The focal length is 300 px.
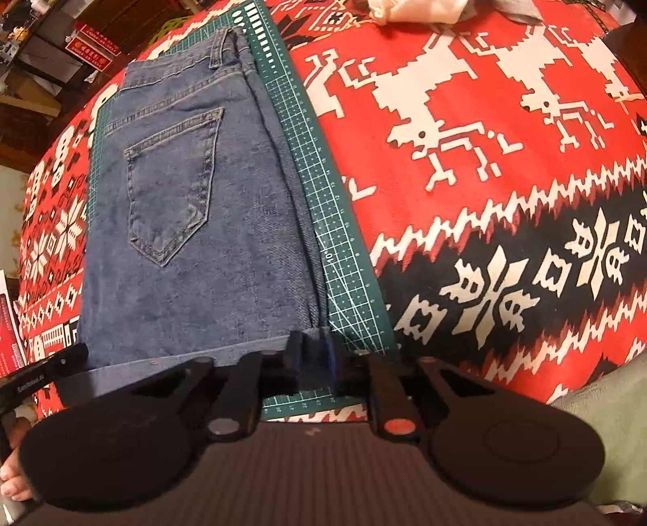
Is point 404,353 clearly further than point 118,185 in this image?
No

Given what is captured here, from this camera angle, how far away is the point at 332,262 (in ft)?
0.630

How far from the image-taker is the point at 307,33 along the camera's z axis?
228mm

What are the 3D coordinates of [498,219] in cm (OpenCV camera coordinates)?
(11.7, -2.9, 16.1)

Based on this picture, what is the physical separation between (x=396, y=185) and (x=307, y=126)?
8.3cm

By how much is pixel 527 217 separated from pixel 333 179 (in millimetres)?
133

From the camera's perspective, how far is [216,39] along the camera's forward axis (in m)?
0.228

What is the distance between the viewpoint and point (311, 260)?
0.626ft

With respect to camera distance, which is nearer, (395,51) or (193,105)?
(395,51)

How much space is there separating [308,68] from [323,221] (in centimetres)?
14.3

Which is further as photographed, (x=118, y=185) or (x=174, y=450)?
(x=118, y=185)

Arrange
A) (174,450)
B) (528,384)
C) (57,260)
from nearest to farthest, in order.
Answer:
(174,450) < (528,384) < (57,260)

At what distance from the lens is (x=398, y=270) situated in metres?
0.178

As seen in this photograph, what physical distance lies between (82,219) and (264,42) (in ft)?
1.010

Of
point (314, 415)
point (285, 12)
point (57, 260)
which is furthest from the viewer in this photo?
point (57, 260)

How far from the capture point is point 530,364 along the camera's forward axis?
143mm

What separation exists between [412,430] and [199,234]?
0.200 meters

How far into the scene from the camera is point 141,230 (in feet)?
0.774

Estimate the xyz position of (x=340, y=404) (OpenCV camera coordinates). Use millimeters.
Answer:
(19, 89, 180)

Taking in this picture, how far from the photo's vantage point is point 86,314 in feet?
0.837

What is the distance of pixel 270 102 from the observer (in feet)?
0.692

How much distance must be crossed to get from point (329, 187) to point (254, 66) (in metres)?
0.146

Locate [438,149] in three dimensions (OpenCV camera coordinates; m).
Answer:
(0.085, -0.078, 0.179)
